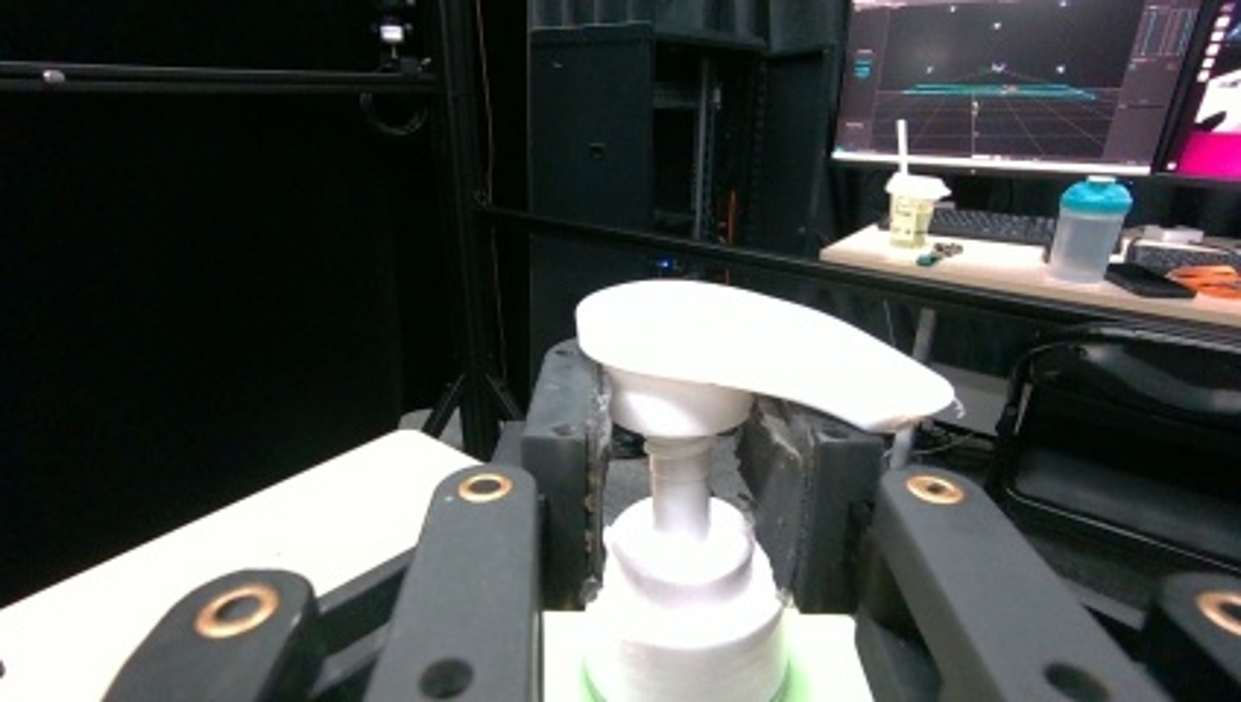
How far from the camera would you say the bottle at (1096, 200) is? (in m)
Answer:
0.95
